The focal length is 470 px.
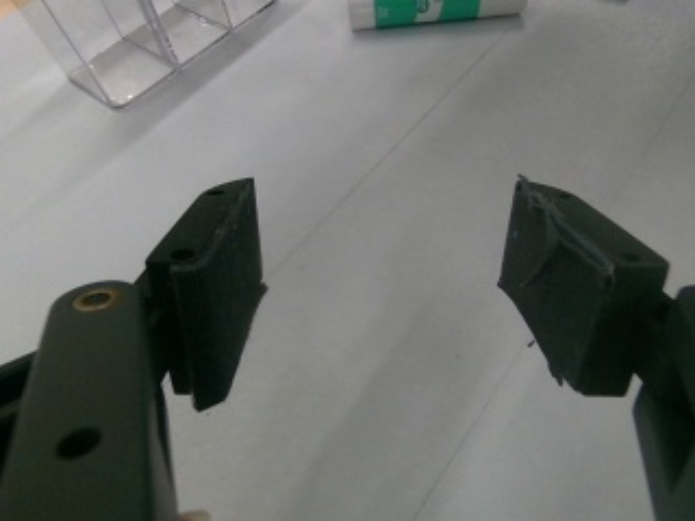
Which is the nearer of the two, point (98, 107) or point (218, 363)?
point (218, 363)

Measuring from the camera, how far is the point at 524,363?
0.514ft

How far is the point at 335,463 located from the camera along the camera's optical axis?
0.481 ft

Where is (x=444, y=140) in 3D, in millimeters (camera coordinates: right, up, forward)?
(45, 55, 217)

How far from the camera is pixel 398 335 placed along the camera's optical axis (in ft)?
0.548

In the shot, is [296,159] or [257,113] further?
[257,113]

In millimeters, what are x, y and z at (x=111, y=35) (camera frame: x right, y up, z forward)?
(-125, 120, 251)

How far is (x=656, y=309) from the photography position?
0.080 metres

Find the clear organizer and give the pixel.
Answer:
(142, 51)

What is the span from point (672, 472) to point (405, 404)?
0.302ft

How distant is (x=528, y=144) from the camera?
0.210 meters

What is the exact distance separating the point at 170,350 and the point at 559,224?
77 millimetres

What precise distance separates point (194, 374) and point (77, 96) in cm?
24.6

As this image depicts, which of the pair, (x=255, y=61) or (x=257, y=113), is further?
(x=255, y=61)

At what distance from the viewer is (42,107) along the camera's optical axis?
0.863 feet

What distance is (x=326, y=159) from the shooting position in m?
0.218

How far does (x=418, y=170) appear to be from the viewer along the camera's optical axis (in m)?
0.208

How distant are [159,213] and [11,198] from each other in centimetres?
8.0
